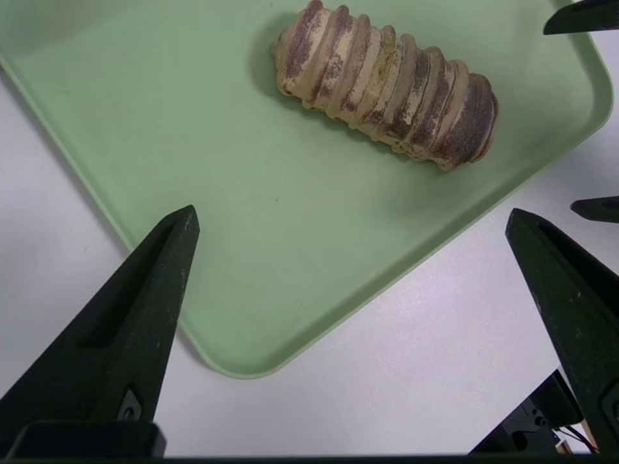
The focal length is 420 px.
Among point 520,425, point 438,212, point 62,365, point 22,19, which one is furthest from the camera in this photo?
point 520,425

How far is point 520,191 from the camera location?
0.32 m

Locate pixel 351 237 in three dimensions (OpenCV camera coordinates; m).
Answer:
(0.028, 0.004, 0.278)

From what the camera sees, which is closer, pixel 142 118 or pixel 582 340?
pixel 582 340

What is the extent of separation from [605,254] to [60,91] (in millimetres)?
414

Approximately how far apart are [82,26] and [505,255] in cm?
32.1

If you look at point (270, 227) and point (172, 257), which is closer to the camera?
point (172, 257)

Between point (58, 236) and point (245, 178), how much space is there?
0.363ft

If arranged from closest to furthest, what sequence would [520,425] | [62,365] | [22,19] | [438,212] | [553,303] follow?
[62,365] < [553,303] < [22,19] < [438,212] < [520,425]

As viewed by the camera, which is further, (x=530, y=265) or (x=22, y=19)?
(x=22, y=19)

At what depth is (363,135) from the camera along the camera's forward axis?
0.28m

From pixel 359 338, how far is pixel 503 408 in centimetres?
13.0

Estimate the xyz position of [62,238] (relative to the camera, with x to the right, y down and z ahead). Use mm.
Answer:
(-139, 3, 237)

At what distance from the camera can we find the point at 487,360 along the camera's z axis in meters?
0.30

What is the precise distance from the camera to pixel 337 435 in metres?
0.27

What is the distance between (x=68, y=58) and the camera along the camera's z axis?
24.1cm

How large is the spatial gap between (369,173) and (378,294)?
3.22 inches

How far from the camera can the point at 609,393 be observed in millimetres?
79

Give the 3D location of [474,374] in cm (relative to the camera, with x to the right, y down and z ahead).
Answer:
(12.1, 10.4, 29.8)

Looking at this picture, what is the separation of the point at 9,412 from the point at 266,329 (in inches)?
7.85

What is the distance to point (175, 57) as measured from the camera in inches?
10.10

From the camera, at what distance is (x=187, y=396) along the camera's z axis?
0.25 m

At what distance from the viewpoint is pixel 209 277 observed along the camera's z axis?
25.3 centimetres
